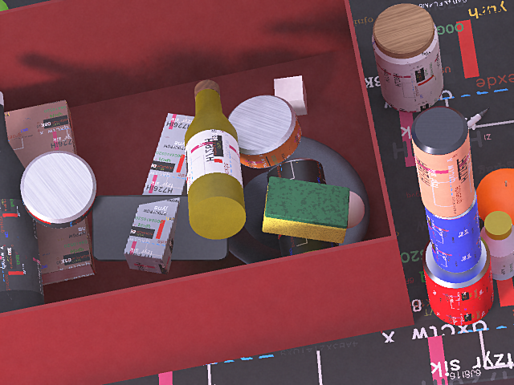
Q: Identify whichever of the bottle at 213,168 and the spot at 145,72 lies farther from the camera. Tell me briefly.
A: The spot at 145,72, it's more distant.
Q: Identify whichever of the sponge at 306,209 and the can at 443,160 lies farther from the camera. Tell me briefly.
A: The sponge, it's more distant.
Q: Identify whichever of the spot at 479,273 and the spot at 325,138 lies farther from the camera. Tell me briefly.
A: The spot at 325,138, it's more distant.
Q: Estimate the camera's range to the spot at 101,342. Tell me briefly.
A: I'd estimate 1.59 m.
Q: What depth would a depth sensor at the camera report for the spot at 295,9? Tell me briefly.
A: Maybe 1.76 m.
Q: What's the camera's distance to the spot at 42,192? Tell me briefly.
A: I'd say 1.61 m.
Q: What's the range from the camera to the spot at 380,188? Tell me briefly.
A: Roughly 1.74 m from the viewpoint.
